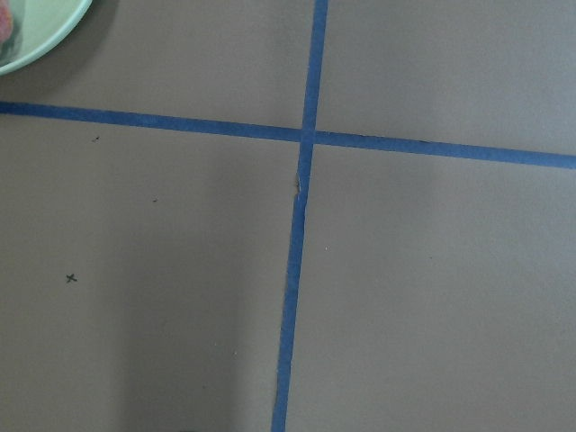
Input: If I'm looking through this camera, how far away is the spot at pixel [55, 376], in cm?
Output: 30.7 centimeters
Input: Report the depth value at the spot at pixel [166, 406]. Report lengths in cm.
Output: 30.7 centimeters
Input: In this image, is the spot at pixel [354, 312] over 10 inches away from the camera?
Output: yep
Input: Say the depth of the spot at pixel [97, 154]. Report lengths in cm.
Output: 31.1 centimeters
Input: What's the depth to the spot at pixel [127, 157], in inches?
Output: 12.2 inches
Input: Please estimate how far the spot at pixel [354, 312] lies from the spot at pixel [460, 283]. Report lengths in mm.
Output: 82 millimeters
